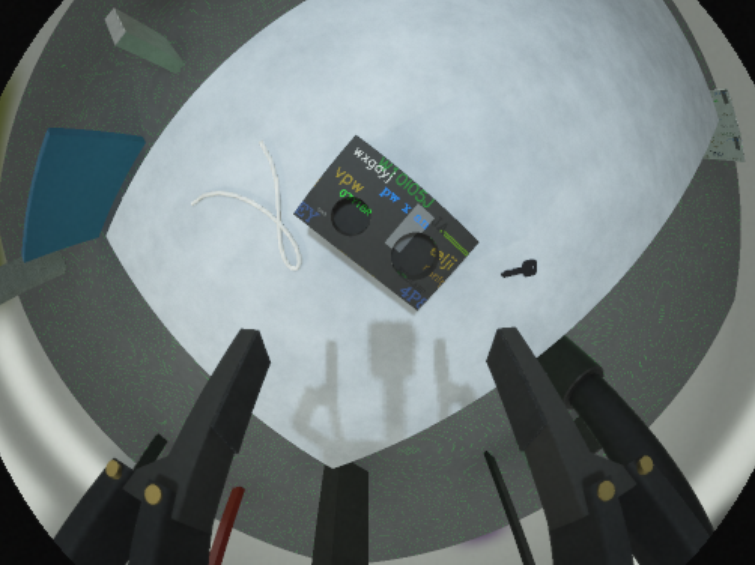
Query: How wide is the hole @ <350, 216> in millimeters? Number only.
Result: 29
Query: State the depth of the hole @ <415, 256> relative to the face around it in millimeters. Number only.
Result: 13
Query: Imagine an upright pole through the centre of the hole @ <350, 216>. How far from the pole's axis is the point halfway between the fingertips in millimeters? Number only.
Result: 37
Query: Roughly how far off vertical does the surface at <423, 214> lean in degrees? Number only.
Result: 90
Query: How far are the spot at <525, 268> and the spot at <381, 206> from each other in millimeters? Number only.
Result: 176
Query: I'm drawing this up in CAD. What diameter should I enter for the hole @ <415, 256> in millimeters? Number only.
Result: 37
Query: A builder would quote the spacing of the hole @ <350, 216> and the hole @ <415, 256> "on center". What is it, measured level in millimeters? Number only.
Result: 56
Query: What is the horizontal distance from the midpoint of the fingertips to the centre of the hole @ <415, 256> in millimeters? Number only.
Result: 30
